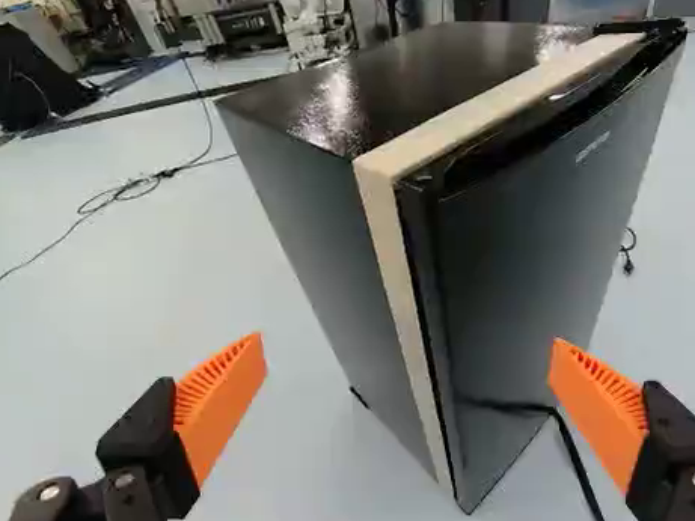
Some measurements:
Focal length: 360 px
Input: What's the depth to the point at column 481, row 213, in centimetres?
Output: 28.2 centimetres
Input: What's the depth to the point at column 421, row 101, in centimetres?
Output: 36.6 centimetres
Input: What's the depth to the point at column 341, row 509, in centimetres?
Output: 76.6 centimetres
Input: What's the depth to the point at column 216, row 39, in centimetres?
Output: 538.4 centimetres
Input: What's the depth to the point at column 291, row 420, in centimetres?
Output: 96.3 centimetres
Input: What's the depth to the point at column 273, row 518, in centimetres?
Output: 79.6 centimetres
